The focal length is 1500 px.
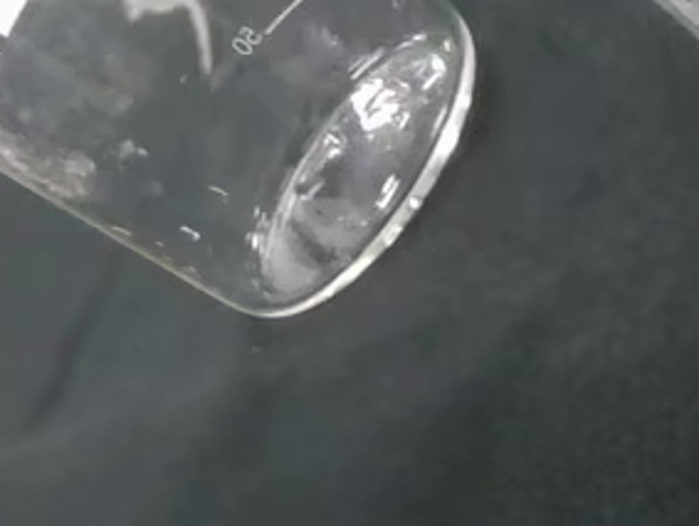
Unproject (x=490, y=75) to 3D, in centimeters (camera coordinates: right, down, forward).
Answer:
(2.2, -3.0, 23.8)

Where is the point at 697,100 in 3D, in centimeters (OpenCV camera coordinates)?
(4.3, -2.0, 18.5)

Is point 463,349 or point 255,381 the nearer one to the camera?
point 463,349

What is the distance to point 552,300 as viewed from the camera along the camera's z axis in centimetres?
18.7

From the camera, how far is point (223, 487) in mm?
234

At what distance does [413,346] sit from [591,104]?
1.64 inches

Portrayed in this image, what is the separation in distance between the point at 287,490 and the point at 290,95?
5.9cm

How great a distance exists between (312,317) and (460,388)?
0.053 m

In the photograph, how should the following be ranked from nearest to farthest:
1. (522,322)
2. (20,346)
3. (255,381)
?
(522,322), (255,381), (20,346)

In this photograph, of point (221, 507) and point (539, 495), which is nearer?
point (539, 495)

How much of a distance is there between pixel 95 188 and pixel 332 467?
0.056 m

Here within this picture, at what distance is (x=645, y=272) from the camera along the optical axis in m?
0.174

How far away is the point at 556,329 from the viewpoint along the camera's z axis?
18.3 cm

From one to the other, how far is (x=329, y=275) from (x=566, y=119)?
1.94 inches

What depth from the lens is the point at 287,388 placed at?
0.235 meters

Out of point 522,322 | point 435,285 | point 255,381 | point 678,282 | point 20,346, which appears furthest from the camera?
point 20,346

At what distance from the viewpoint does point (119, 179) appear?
0.228 m

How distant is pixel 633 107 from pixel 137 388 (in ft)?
0.416

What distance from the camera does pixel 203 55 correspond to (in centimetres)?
22.3

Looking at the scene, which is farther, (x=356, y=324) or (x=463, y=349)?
(x=356, y=324)

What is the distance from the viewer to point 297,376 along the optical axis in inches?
9.22

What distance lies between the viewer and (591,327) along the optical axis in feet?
0.582

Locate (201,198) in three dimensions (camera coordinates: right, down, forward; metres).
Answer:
(-0.022, -0.010, 0.232)
